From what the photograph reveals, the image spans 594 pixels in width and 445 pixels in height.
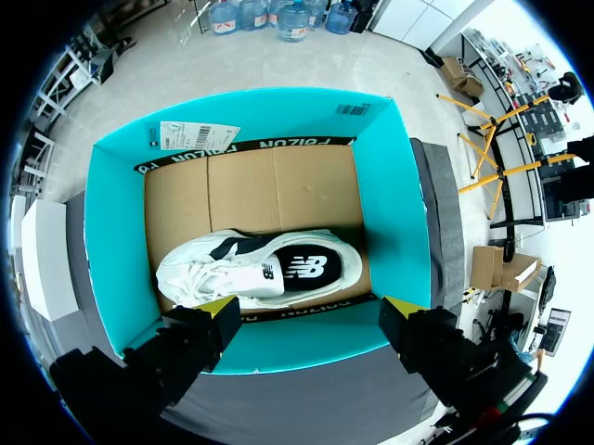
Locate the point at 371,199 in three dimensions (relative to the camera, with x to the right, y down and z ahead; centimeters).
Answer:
(9.4, -4.4, 29.1)

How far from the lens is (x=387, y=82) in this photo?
1.28 meters

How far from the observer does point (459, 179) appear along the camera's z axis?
1.36 metres

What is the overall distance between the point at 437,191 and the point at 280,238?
0.38 meters

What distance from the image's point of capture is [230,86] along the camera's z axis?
40.71 inches

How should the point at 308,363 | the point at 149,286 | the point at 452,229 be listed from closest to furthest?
the point at 308,363 → the point at 149,286 → the point at 452,229

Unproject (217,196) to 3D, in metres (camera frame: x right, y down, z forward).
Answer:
(-0.152, -0.052, 0.289)

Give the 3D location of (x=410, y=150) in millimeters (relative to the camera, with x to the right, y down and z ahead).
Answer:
(109, -85, 182)

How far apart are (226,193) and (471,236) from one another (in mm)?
1949

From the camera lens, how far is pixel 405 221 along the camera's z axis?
214 millimetres

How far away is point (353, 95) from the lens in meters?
0.18

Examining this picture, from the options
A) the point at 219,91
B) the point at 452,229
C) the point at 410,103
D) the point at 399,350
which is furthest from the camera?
the point at 410,103

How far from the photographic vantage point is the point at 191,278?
20.3 centimetres

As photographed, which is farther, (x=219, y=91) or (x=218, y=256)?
(x=219, y=91)

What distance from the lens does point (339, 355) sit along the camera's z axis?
6.48 inches

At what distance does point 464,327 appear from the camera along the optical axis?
4.374 feet

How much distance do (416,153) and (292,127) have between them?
0.29 metres

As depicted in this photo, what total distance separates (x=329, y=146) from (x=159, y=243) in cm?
34.7

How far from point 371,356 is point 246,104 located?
0.48 metres

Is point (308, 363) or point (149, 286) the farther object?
point (149, 286)

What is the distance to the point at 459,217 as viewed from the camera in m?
0.39

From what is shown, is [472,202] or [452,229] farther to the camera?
[472,202]

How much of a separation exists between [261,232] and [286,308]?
0.13m
